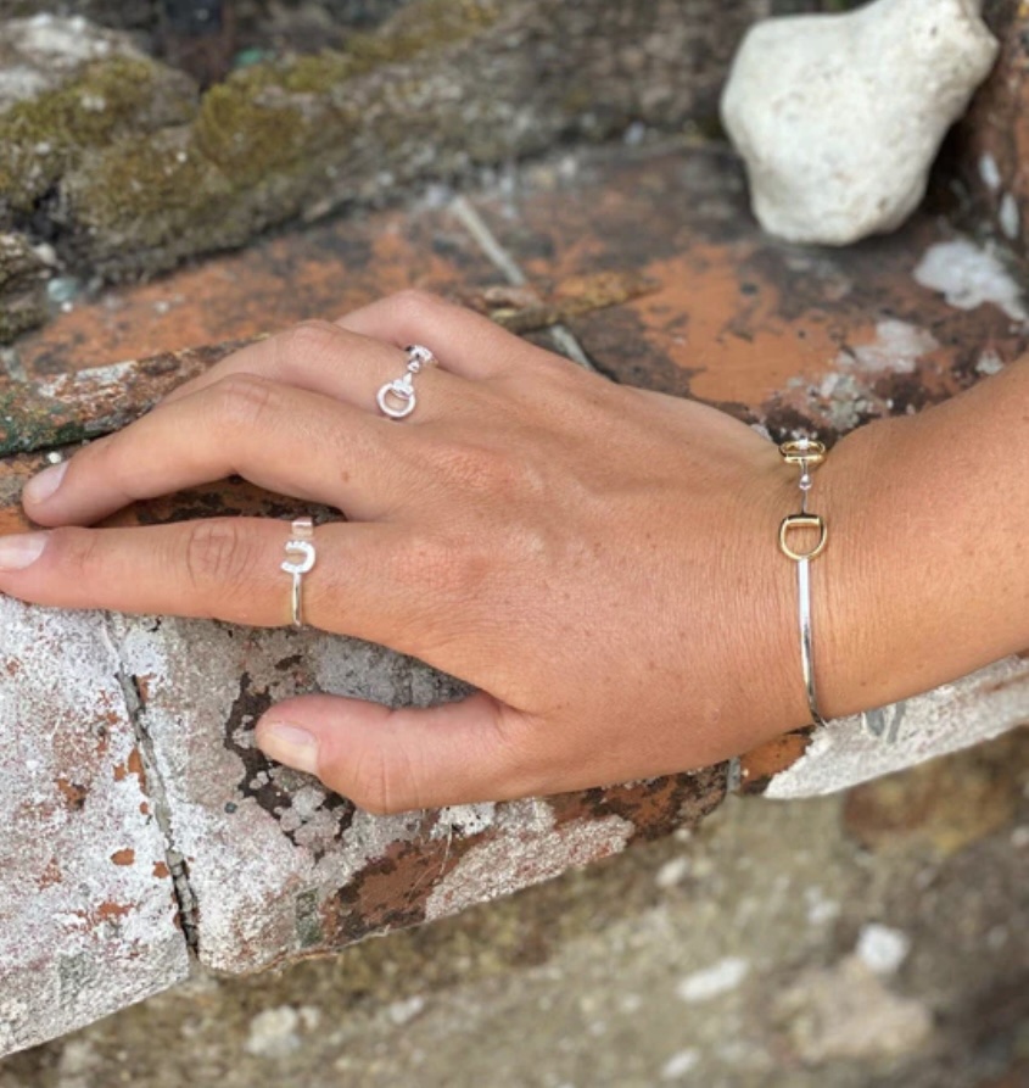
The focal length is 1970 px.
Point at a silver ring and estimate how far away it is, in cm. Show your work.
Position in the image: (300, 563)
Opposite edges: (295, 626), (302, 518)
Apparent size = √((302 - 295)² + (626 - 518)²) = 108 px
Real size ≈ 1.9 cm
Depth = focal length × real size / apparent size = 1970 × 1.9 / 108 = 34.7 cm
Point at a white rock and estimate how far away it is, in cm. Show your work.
Position in the image: (714, 980)
Opposite edges: (678, 996), (749, 964)
Apparent size = √((749 - 678)² + (996 - 964)²) = 78 px
Real size ≈ 2.1 cm
Depth = focal length × real size / apparent size = 1970 × 2.1 / 78 = 53.0 cm
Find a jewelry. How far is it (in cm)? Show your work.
Position in the image: (804, 558)
Opposite edges: (801, 439), (816, 724)
Apparent size = √((816 - 801)² + (724 - 439)²) = 285 px
Real size ≈ 5.4 cm
Depth = focal length × real size / apparent size = 1970 × 5.4 / 285 = 37.3 cm
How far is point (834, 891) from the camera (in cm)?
54.0
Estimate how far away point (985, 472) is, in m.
0.369
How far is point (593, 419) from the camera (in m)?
0.385
